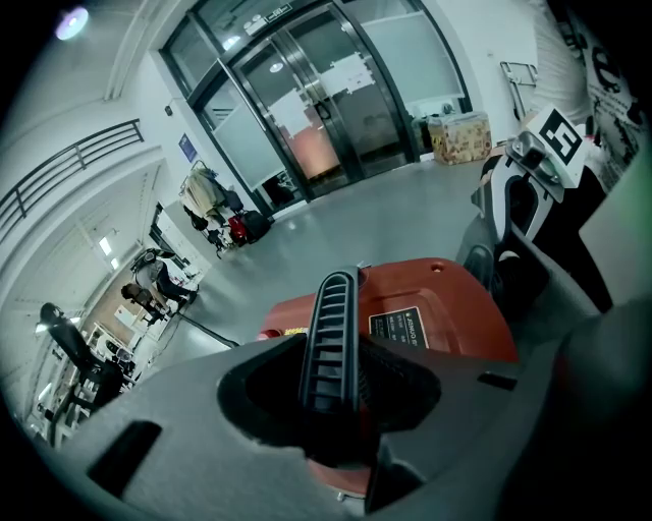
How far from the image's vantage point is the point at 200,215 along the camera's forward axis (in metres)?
2.030

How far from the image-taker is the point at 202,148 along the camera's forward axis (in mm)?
1708

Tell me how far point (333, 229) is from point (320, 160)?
1.371m

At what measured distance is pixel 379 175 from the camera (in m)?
1.885

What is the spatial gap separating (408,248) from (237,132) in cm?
288.3

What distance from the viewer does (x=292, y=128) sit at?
1721 mm

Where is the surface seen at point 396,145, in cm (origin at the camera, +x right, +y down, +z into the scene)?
(93.1, -150.6, 163.7)

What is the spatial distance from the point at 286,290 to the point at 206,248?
3.126m

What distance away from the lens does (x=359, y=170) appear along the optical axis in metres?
1.988

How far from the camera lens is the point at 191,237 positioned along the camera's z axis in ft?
8.690

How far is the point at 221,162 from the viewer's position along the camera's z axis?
2.028 metres

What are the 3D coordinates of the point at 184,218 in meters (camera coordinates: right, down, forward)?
(-3.011, -0.875, 2.535)

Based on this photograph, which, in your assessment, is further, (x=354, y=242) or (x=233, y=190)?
(x=233, y=190)

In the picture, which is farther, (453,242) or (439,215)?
(439,215)

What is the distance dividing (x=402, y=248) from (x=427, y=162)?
1666 millimetres

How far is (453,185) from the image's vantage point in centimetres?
92.8

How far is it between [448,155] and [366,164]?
106.4 cm

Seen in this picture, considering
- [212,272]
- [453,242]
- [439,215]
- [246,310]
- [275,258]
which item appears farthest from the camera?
[212,272]

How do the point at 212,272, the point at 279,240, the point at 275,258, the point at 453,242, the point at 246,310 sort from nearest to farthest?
the point at 453,242
the point at 246,310
the point at 275,258
the point at 279,240
the point at 212,272

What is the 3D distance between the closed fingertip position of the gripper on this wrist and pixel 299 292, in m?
0.802

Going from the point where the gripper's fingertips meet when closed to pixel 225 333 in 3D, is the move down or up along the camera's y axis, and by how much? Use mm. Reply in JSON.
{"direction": "down", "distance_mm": 472}

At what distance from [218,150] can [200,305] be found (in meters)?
2.509

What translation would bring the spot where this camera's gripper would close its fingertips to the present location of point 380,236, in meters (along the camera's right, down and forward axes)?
(0.331, -0.194, 0.809)

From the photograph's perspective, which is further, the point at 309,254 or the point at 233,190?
the point at 233,190

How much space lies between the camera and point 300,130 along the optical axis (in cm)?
173.2

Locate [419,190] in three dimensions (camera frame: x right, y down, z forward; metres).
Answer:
(0.782, -0.576, 1.111)

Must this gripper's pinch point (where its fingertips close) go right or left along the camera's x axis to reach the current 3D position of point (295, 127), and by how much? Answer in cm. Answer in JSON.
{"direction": "left", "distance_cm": 42.0}
